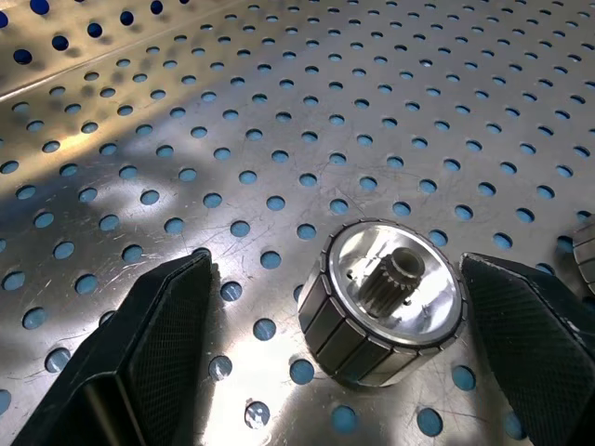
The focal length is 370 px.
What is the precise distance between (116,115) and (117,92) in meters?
0.014

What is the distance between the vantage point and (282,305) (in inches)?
4.03

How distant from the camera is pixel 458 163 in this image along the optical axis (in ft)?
0.441

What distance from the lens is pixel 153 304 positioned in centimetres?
7.1

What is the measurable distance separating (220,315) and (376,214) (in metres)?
0.058

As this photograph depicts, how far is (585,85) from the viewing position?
16.4 cm

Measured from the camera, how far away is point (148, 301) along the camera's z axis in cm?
7.1

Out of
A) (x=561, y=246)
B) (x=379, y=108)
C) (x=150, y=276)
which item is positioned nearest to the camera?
(x=150, y=276)

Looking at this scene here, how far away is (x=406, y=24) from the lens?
0.183 metres

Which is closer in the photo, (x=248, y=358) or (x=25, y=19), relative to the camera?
(x=248, y=358)

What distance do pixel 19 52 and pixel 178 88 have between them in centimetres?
6.2

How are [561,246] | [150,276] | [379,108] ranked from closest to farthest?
[150,276]
[561,246]
[379,108]

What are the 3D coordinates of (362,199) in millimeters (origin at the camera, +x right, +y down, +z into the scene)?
(23, -9, 124)

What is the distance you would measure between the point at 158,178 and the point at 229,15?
0.349 ft

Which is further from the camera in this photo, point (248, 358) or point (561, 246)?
point (561, 246)

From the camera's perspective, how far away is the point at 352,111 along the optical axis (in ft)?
0.481

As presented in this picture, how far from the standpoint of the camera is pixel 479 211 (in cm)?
12.3

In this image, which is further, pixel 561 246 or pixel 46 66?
pixel 46 66

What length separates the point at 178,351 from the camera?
76 millimetres

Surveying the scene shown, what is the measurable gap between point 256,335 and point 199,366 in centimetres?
1.6

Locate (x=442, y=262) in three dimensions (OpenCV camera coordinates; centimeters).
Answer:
(3.5, 0.9, 8.6)

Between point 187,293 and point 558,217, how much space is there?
0.122 m

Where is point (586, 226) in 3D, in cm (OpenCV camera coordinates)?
(9.8, 0.0, 12.1)
